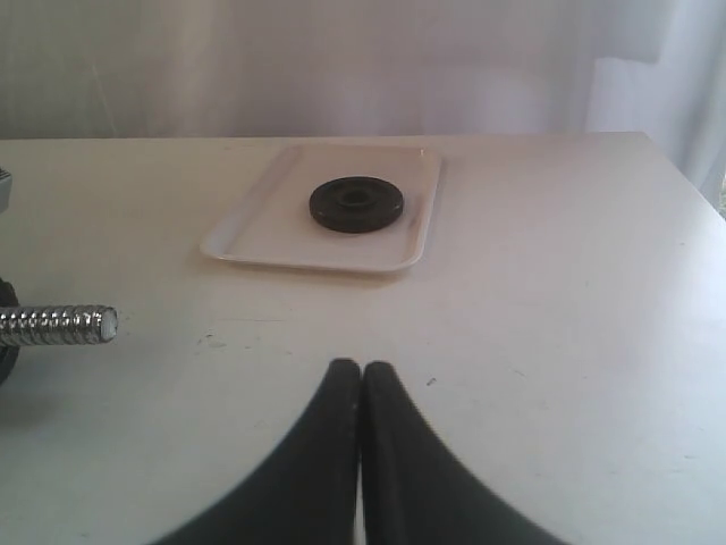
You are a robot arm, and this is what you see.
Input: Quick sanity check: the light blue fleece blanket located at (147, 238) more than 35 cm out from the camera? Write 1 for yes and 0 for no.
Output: not in view
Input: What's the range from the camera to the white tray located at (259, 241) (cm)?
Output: 52.1
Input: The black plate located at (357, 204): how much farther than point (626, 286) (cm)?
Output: 9.8
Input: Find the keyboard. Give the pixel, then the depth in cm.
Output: not in view
